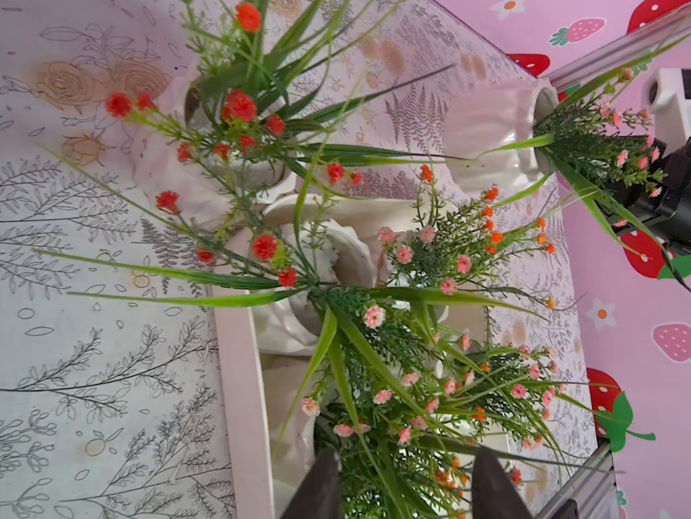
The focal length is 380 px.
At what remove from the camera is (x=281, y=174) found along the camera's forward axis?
0.254 meters

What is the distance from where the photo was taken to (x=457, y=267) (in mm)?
236

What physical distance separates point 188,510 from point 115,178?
0.682ft

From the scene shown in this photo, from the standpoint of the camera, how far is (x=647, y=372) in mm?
639

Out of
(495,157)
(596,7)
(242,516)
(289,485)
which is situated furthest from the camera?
(596,7)

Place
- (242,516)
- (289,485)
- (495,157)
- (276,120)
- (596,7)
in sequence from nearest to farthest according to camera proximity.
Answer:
(276,120), (289,485), (242,516), (495,157), (596,7)

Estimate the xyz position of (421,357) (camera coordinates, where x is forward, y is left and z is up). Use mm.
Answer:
(216, -44, -52)

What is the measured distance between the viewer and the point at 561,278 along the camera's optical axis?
65.5 cm

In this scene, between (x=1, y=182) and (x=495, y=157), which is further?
(x=495, y=157)

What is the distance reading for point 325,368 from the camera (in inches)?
8.71

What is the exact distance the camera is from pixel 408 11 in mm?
483

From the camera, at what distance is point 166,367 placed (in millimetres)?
280

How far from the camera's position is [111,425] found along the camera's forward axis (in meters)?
0.261

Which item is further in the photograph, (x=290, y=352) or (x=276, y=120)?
(x=290, y=352)

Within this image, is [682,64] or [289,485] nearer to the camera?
[289,485]

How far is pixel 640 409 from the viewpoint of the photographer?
25.64 inches

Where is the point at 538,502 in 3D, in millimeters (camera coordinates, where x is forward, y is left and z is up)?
(517, -276, -325)

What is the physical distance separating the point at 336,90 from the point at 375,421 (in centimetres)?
31.0

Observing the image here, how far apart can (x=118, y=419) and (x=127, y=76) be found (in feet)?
0.692

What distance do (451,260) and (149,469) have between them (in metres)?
0.225

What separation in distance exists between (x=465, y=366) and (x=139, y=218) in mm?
234

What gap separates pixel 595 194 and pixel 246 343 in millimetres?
275

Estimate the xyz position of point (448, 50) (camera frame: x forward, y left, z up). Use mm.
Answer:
(527, -150, 284)
